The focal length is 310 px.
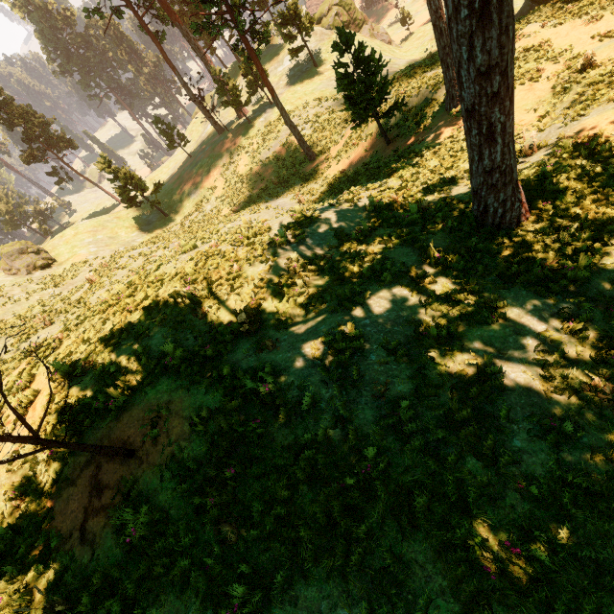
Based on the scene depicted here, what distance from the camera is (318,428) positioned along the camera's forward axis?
5430mm

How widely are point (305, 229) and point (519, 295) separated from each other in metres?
6.56

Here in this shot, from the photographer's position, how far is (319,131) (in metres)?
30.3

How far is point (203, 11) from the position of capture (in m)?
42.7

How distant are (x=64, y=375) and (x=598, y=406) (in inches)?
459

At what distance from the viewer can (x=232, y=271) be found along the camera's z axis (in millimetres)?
9148

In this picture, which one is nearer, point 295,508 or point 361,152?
point 295,508

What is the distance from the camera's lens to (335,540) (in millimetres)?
4566

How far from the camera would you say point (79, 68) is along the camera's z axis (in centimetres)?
7306

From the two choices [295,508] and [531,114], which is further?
[531,114]

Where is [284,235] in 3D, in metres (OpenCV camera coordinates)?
(-0.71, -2.25, 9.66)

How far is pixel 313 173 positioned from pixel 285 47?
101 ft

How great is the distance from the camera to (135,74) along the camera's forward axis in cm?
7719

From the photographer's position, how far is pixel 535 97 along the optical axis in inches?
503

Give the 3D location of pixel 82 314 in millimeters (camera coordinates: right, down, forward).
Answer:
(-13374, 430, 18328)

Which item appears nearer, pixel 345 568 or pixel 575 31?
pixel 345 568

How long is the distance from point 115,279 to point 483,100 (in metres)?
23.2

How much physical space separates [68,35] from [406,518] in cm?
10743

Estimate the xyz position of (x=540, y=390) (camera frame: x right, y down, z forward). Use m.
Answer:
(4.16, 1.49, 5.46)

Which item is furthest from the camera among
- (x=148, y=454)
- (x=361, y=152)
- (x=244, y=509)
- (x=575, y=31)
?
(x=361, y=152)

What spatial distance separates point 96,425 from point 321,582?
594 cm

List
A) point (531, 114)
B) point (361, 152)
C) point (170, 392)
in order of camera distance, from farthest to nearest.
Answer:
point (361, 152) → point (531, 114) → point (170, 392)

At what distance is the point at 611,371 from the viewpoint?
5.39 meters
